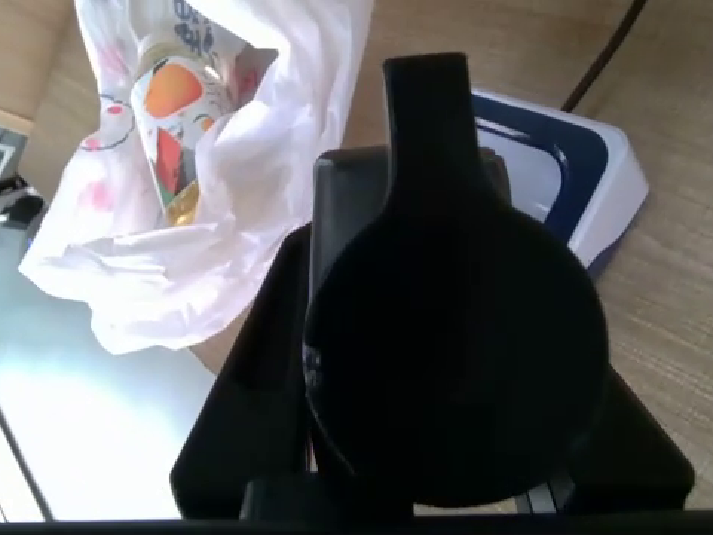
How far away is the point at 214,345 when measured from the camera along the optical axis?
0.340 meters

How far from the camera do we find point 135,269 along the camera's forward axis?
0.790ft

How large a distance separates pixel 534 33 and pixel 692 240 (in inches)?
5.09

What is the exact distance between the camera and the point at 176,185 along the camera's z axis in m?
0.299

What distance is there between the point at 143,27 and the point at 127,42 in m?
0.018

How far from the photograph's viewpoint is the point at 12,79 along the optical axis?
0.573 meters

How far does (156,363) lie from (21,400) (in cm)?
92.1

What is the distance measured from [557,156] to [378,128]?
14.9 centimetres

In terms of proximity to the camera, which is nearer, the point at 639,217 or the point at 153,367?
the point at 639,217

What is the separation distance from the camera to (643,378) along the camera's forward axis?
20.0 cm

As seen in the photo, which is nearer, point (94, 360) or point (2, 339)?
point (94, 360)

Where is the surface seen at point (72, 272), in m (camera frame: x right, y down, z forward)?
(-0.149, 0.003, 0.252)

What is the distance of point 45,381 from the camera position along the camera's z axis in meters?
1.991

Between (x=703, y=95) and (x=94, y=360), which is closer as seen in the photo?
(x=703, y=95)

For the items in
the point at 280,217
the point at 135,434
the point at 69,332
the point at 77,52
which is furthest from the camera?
the point at 69,332

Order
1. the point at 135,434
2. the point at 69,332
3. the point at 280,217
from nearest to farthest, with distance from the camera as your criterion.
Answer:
the point at 280,217 < the point at 135,434 < the point at 69,332

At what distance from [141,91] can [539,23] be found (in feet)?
0.841

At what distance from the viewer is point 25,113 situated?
60.1 cm

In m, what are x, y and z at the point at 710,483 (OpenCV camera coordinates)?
(0.133, 0.081, 0.183)

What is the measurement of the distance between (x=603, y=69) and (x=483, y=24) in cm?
7.3

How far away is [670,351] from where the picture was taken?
0.645 ft

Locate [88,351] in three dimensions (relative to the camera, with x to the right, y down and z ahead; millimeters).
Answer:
(-1030, 323, 1854)

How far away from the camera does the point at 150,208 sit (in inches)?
14.12
